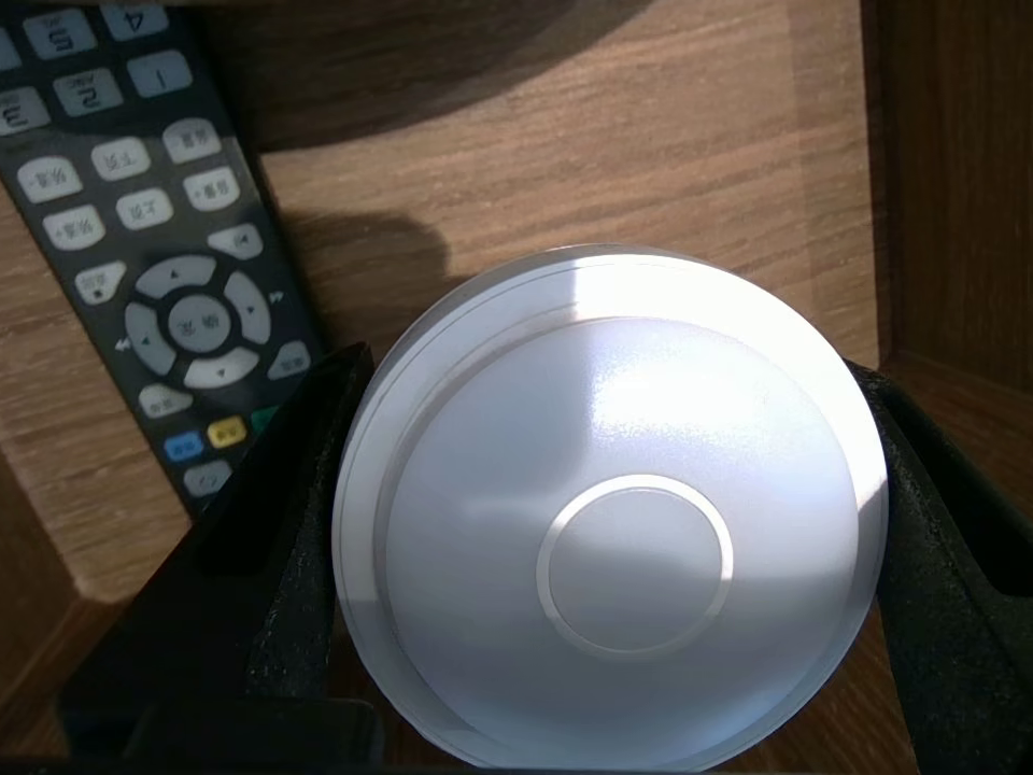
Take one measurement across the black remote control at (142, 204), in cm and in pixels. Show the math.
True size ≈ 4.8 cm
Endpoints: (47, 259), (244, 147)
Size in pixels = √((244 − 47)² + (259 − 147)²) = 227 px
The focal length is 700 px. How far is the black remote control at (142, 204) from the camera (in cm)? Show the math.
Depth = focal length × true size ÷ size in pixels = 700 × 4.8 ÷ 227 = 14.8 cm
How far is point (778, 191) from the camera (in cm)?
19.5
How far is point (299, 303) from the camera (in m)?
0.162
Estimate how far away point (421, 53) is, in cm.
16.8
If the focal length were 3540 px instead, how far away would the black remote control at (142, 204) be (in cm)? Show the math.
Depth = focal length × true size ÷ size in pixels = 3540 × 4.8 ÷ 227 = 74.9 cm
